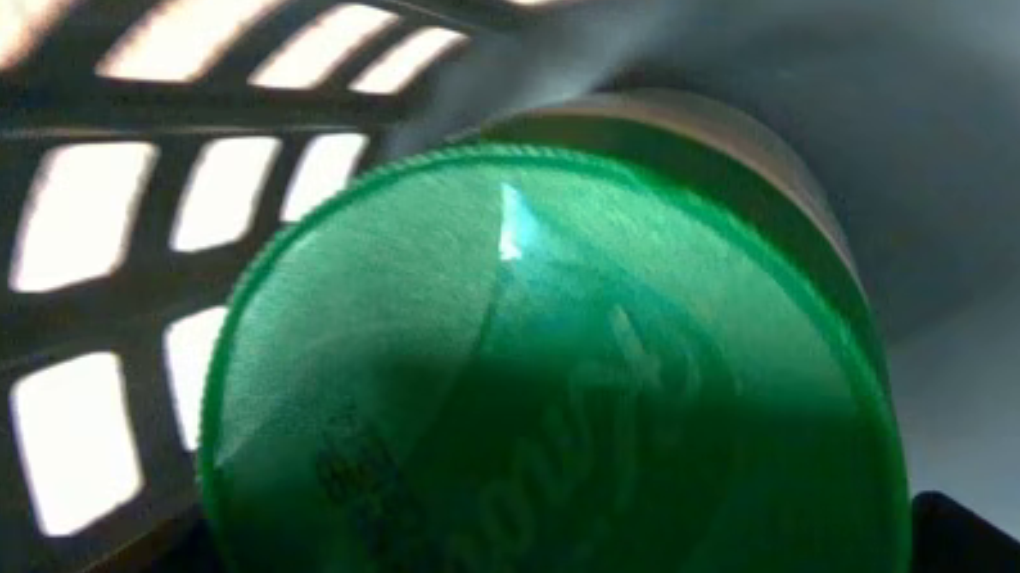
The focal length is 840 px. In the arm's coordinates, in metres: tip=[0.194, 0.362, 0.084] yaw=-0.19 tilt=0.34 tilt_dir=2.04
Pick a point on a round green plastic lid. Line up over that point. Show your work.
Round green plastic lid: at (553, 468)
Spot straight below the gripper: (559, 537)
Gap right in the picture ~ 0.003 m
Gap up in the picture ~ 0.017 m
Picture right, in the arm's axes = (cos(yaw), sin(yaw)) = (cos(-0.19), sin(-0.19)) = (0.982, -0.189)
Picture up, in the arm's axes = (-sin(yaw), cos(yaw)) = (0.189, 0.982)
Move = gap right * picture right + gap up * picture up = 0.003 * (0.982, -0.189) + 0.017 * (0.189, 0.982) = (0.006, 0.016) m
Goal = tip + move = (0.194, 0.362) + (0.006, 0.016) = (0.200, 0.378) m
Length of the move = sqrt(0.006**2 + 0.016**2) = 0.017 m
Lined up before the move (within 0.02 m)? 0.017 < 0.02, so yes
